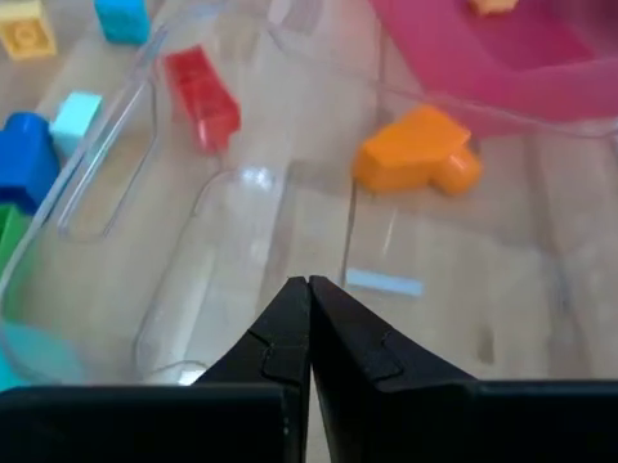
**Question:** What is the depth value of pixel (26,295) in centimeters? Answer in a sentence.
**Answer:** The distance from the camera to pixel (26,295) is 21.2 cm.

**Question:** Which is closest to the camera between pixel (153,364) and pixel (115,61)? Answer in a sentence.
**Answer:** The nearer to the camera, of pixel (153,364) and pixel (115,61), is pixel (153,364).

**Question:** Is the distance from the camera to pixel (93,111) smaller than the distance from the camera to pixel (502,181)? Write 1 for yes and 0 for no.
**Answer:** 1

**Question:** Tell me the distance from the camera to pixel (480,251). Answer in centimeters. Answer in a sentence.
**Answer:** The camera depth at pixel (480,251) is 26.7 cm.

